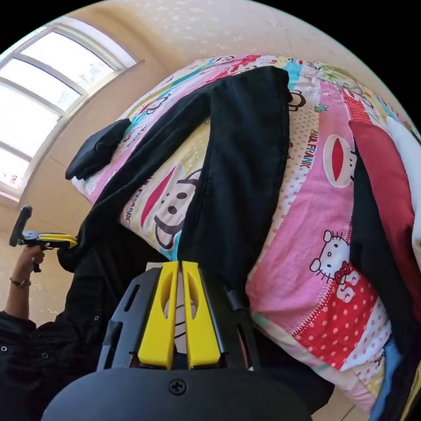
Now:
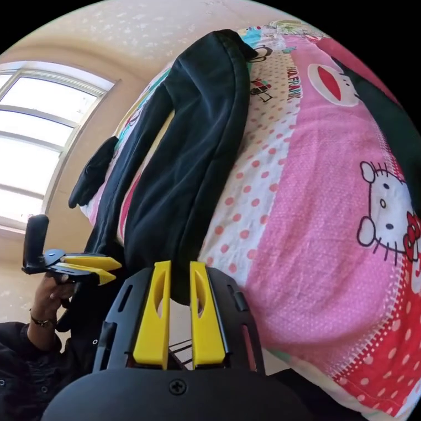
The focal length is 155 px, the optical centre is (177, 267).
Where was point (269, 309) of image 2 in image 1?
[263, 293]
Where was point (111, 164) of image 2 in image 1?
[121, 146]
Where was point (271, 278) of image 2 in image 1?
[266, 277]
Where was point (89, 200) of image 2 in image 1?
[89, 176]
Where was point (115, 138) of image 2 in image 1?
[128, 121]
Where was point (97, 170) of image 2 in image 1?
[106, 150]
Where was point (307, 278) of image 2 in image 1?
[282, 280]
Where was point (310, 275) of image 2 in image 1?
[284, 279]
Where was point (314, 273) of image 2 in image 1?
[286, 279]
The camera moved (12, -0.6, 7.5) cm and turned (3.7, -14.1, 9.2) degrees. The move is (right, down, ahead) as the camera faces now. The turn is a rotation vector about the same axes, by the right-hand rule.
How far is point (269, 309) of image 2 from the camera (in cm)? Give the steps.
In image 1: (263, 293)
Lens distortion: too large to triangulate
Estimated depth ≈ 11.1 cm
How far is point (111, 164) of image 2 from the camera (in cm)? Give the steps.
In image 1: (121, 146)
Lens distortion: too large to triangulate
Estimated depth ≈ 62.4 cm
